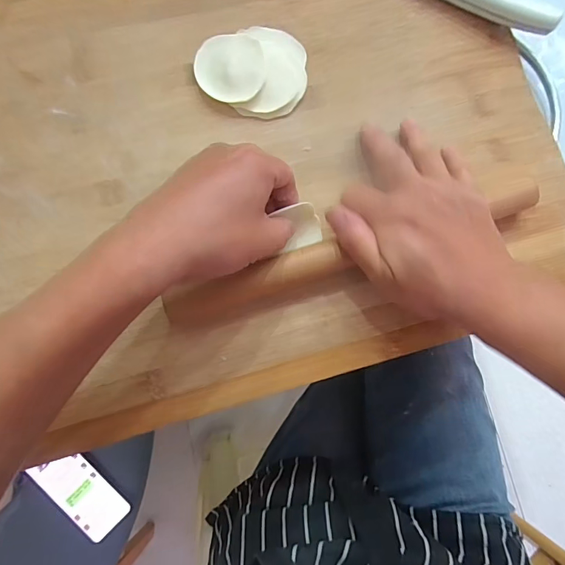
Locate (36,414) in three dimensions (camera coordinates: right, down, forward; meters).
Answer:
(-0.129, 0.069, 0.206)

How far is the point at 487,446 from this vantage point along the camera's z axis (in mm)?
426

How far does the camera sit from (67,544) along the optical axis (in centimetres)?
55.1

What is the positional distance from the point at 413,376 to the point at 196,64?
371 mm

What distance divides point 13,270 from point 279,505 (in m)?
0.347

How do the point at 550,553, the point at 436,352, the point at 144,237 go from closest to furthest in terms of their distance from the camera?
the point at 144,237 < the point at 436,352 < the point at 550,553

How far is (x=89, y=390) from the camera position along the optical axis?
0.285 metres

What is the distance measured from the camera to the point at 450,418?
0.423 meters

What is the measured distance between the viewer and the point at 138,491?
583 mm

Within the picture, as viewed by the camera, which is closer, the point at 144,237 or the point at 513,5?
the point at 144,237

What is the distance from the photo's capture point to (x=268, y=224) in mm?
252

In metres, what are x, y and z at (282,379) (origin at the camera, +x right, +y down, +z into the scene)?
(0.000, 0.074, 0.299)

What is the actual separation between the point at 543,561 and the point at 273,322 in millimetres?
802

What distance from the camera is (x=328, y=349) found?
30.5 centimetres

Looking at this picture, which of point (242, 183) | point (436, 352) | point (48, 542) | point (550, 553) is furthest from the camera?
point (550, 553)

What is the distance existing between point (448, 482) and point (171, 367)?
31.7 cm

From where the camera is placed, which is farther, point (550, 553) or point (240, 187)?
point (550, 553)

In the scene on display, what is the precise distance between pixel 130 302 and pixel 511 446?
1241mm

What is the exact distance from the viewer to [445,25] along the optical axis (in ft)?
1.162

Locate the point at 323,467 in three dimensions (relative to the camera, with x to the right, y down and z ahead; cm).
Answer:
(4.7, 21.1, 45.0)

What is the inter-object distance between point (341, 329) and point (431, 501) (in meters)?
0.238

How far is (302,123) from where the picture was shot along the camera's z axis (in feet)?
1.103

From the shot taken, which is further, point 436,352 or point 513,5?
point 436,352
